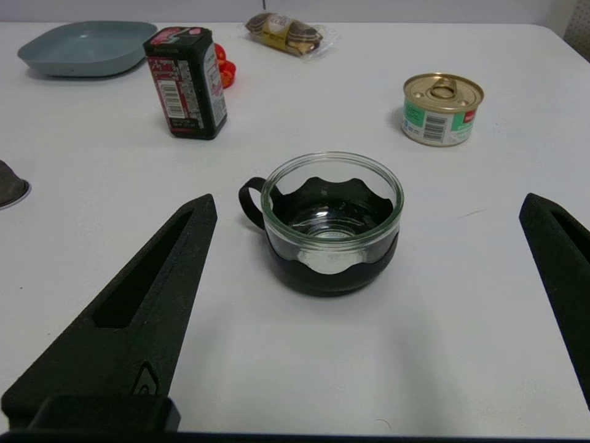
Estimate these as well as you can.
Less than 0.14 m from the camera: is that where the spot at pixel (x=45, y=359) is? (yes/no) Yes.
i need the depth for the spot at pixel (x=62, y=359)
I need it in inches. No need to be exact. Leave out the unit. 3
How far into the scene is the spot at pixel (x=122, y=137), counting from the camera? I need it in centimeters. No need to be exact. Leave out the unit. 37
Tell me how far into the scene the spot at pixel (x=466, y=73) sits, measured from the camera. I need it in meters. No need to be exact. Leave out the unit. 0.43
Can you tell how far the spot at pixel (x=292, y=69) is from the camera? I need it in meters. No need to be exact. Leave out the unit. 0.46
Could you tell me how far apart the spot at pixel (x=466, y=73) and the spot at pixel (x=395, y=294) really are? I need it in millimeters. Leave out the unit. 324
